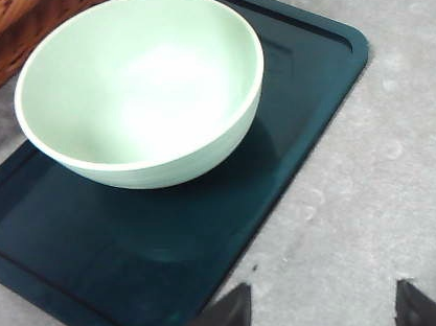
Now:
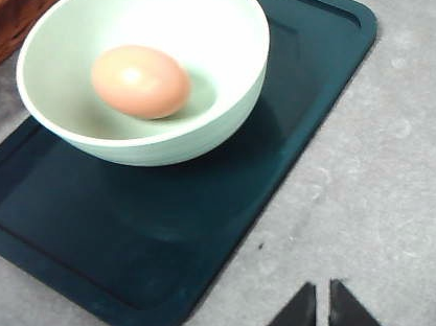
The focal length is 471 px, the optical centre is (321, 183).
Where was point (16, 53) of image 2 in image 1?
[14, 79]
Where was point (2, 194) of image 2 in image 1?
out of view
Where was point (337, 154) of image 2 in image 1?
[330, 175]
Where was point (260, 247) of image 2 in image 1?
[254, 268]
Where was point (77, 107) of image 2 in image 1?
[74, 131]
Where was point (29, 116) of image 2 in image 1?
[26, 140]
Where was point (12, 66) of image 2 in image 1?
[9, 91]
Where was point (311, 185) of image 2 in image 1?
[304, 206]
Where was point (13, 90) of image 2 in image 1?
[10, 115]
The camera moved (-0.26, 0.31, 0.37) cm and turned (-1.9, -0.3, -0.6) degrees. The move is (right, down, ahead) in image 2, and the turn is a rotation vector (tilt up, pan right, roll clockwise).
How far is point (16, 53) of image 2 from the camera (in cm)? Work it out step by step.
Same point in image 1: (14, 79)
Lens distortion: small
Without the rotation = (14, 79) rotated by (1.9, 0.3, 0.6) degrees = (16, 60)
Shift in y = 60 − 53 = 7 px, too small to triangulate
Depth ≈ 33.5 cm
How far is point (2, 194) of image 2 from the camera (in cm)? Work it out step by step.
Same point in image 1: out of view, so can't triangulate
Depth ≈ 27.7 cm
